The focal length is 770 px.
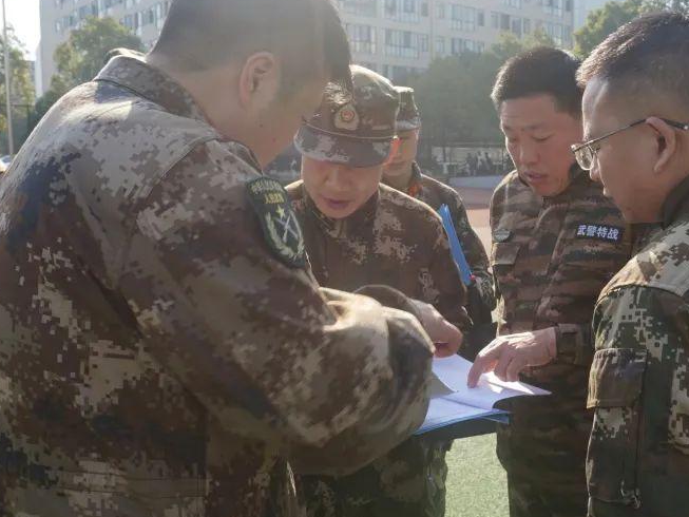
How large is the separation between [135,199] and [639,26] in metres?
1.05

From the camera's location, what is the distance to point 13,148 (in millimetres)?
31826

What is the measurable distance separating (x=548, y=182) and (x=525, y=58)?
0.43m

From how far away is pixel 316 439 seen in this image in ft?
4.21

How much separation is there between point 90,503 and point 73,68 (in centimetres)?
4084

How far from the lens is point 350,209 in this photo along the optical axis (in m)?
2.67

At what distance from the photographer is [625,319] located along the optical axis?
1299 mm

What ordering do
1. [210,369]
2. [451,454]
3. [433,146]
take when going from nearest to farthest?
[210,369]
[451,454]
[433,146]

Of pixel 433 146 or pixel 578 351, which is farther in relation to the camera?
pixel 433 146

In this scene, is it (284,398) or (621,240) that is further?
(621,240)

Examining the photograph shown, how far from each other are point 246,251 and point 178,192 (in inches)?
5.6

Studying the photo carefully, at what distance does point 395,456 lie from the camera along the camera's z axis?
2507 millimetres

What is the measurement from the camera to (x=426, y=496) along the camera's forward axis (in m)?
2.57

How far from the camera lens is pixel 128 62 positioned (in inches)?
59.5

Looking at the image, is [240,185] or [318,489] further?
[318,489]

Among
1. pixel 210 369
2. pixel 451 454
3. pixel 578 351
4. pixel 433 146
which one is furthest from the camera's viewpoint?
pixel 433 146

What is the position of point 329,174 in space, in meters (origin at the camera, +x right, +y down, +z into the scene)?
(-0.05, -0.28, 2.61)

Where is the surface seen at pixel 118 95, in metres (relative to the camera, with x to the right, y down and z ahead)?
(-0.41, -0.30, 1.44)

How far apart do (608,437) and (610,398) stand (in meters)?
0.07

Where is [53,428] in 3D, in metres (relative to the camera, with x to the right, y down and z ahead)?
(-0.49, 0.29, 1.33)

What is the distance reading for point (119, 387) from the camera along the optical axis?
1307 millimetres

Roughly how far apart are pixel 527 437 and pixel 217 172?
178 centimetres

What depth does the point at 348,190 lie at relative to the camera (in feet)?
8.61
